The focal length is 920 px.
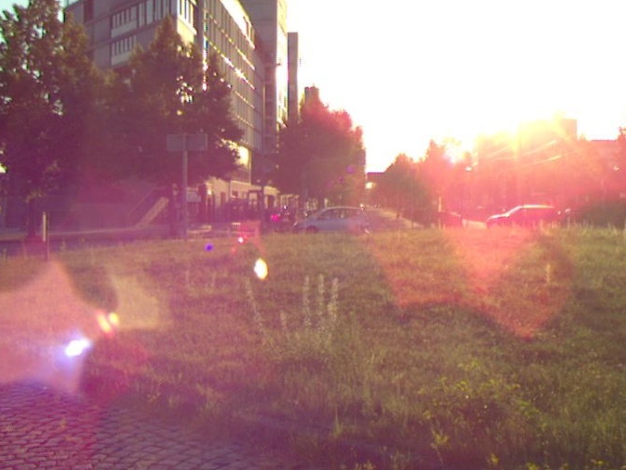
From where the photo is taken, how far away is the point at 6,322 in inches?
374

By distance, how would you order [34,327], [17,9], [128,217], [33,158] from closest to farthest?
[34,327] → [33,158] → [17,9] → [128,217]

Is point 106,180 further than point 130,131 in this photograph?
No

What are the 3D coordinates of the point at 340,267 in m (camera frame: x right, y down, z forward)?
(0.45, 0.50, 15.40)

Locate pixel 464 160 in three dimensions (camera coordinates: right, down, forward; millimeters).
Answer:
(13116, -6296, 79946)

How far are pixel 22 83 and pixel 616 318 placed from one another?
135ft

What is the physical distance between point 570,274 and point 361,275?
2.96m

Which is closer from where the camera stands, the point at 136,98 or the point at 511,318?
the point at 511,318

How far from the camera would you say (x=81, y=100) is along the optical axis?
45.7 metres

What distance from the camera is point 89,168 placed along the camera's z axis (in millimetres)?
48375

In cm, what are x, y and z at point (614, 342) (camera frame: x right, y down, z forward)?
(246, 85, 765)

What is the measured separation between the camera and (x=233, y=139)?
54472mm

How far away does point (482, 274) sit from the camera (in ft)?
44.1

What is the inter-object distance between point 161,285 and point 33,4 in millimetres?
39453

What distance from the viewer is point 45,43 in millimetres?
46992

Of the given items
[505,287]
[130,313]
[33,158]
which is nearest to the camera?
[130,313]

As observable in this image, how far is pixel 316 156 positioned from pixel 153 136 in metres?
27.6

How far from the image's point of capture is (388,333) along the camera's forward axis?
27.5 feet

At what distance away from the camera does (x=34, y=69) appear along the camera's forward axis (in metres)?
47.6

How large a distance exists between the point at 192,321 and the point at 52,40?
42321mm

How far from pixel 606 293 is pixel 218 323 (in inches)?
191

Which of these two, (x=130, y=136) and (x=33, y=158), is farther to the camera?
(x=130, y=136)

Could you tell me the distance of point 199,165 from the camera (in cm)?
5104
